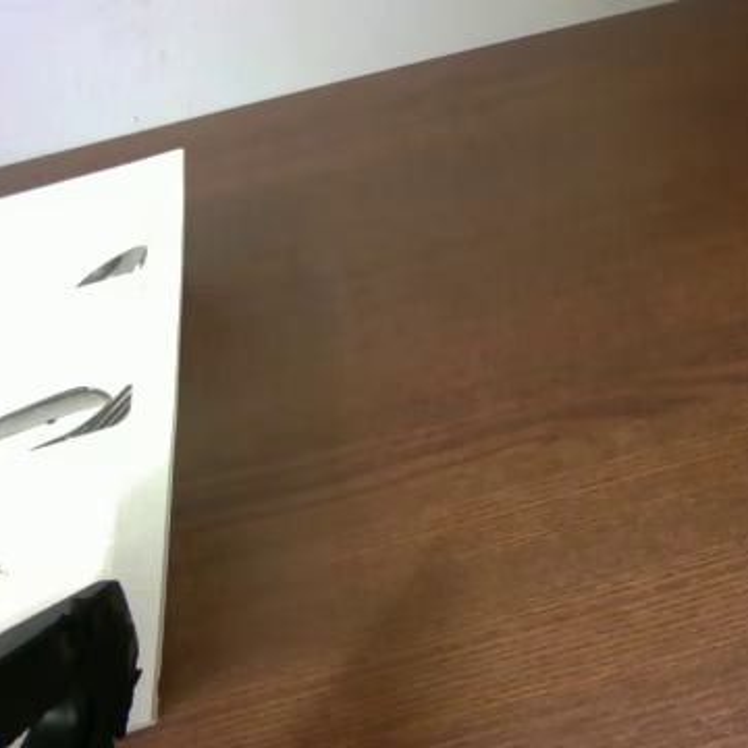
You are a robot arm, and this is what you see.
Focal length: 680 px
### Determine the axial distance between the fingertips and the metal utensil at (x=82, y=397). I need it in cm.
21.8 cm

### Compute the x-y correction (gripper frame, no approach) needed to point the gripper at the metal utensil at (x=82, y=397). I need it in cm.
18.4 cm left / 7.6 cm down

